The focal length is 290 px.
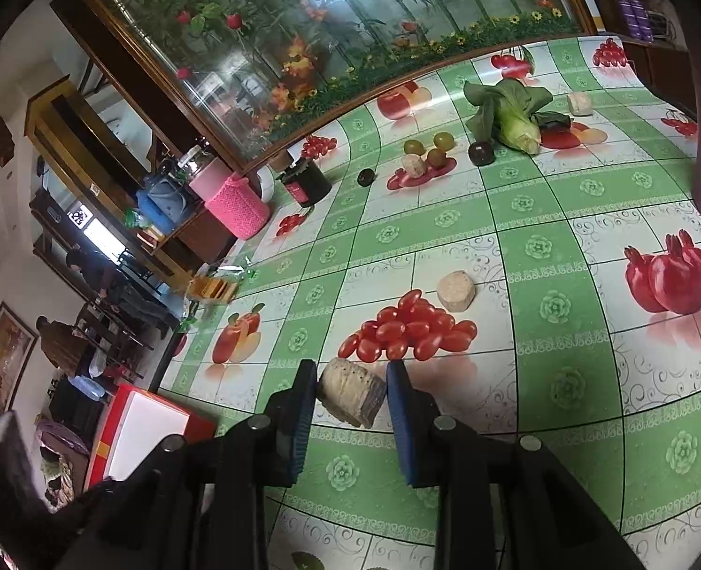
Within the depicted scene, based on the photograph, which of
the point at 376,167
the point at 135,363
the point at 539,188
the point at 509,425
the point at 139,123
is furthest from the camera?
the point at 139,123

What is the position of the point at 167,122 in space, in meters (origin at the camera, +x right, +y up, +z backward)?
(-0.998, 0.901, -1.165)

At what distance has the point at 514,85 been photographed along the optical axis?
223 mm

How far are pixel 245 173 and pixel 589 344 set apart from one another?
1.496 meters

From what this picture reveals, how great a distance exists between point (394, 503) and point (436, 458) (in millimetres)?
81

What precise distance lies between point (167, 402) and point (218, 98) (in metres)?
1.416

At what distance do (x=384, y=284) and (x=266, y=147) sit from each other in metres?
1.310

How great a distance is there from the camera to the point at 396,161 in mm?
364

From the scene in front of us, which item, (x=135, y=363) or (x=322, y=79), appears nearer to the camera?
(x=322, y=79)

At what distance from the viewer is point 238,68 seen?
0.966 meters

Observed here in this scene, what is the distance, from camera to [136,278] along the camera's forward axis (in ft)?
10.183

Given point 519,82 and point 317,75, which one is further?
point 317,75

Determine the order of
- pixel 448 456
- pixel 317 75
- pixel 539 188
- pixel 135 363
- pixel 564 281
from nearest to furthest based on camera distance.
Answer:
pixel 448 456 < pixel 564 281 < pixel 539 188 < pixel 317 75 < pixel 135 363

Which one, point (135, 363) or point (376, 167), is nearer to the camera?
point (376, 167)

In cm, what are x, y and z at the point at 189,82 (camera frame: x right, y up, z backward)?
(-79.1, 101.6, -100.5)

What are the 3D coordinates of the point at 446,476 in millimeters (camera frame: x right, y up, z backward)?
(24, -48, -59)

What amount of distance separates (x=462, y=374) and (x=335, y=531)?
0.115m

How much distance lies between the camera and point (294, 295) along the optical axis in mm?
286

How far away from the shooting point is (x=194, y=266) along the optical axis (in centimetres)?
199.2

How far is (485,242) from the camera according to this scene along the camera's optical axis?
19.5 centimetres

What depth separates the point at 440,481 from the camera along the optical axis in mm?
62

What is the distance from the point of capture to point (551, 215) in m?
0.173

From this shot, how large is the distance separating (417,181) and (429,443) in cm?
28.6
